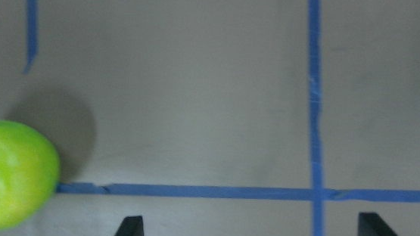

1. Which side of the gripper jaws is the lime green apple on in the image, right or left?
left
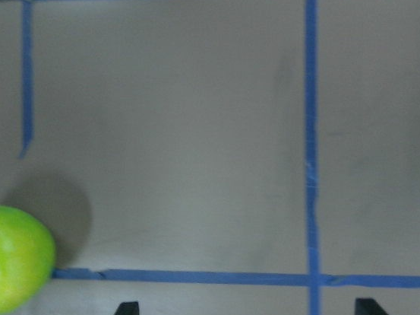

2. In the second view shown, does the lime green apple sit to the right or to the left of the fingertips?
left
